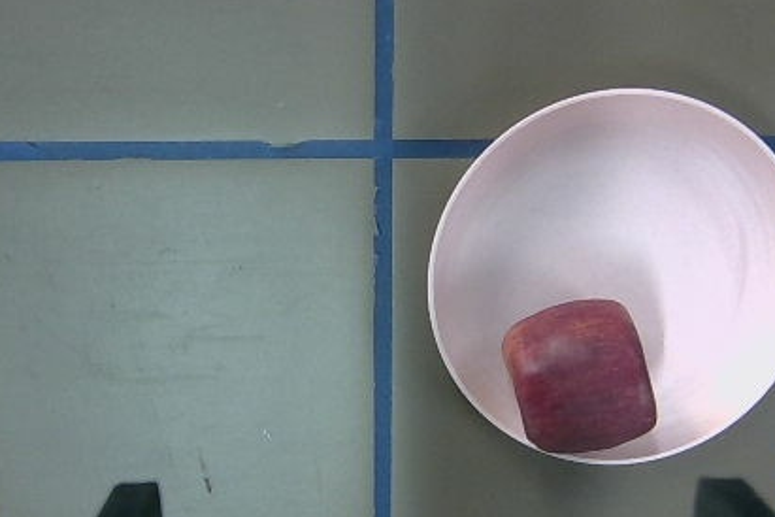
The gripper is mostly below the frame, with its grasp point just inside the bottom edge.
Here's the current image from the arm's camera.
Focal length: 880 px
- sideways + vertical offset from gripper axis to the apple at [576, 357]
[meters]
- Shift 0.083 m right and 0.045 m down.
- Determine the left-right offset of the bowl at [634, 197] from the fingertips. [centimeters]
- Probably 12.5 cm right.
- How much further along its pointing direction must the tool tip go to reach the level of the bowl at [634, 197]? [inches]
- Something like 12.6 in.
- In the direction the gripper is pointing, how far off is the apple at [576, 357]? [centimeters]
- 25.1 cm more.
